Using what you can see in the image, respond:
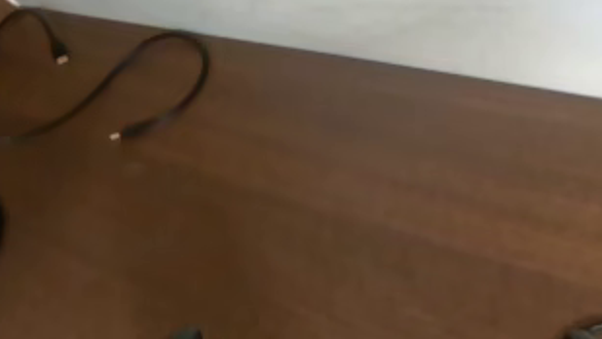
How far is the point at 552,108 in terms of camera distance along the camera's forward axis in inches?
19.08

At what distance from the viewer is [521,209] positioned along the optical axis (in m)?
0.458

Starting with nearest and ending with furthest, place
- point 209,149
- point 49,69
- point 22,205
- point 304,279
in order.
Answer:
point 304,279 < point 209,149 < point 22,205 < point 49,69

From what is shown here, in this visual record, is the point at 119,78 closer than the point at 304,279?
No

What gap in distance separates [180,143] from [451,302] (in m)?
0.328

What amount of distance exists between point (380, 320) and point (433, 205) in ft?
0.319

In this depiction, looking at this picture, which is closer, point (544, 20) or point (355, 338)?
point (544, 20)

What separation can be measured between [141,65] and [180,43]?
0.169 feet

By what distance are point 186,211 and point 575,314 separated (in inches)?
13.94

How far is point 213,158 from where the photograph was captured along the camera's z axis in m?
0.621

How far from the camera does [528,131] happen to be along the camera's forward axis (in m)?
0.485

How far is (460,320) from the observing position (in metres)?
0.440

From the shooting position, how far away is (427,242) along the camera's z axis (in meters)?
0.480

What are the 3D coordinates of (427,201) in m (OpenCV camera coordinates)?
(0.101, 0.025, 0.496)

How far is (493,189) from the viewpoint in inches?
18.70

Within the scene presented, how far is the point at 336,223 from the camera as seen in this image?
0.525m

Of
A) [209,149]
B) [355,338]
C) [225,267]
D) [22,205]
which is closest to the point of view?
[355,338]

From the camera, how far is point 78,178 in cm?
69.2

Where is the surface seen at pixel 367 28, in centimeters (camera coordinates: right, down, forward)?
(5.9, -12.3, 54.5)

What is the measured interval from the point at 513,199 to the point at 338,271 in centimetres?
14.7

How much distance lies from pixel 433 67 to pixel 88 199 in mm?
371

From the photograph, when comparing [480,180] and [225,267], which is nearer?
[480,180]

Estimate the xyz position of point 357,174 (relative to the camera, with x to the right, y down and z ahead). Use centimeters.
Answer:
(5.0, 0.4, 53.9)
